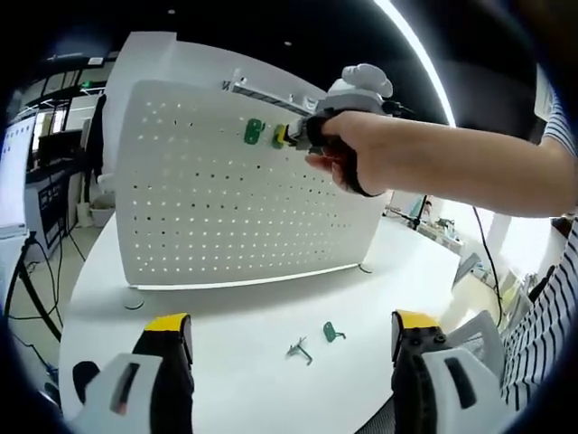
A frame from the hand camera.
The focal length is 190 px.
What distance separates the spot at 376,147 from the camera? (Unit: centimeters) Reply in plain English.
From where the picture was taken, the spot at 376,147 is about 13 cm away.

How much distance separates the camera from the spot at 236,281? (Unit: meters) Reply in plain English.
Looking through the camera, the spot at 236,281 is about 0.40 m away.

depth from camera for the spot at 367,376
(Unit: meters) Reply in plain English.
Along the camera's viewing axis, the spot at 367,376 is 0.23 m out.

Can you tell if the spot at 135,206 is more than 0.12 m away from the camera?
yes

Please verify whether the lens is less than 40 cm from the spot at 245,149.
yes

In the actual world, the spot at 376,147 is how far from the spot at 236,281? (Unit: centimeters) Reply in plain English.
From the spot at 376,147 to the spot at 236,281 it is 37 cm.

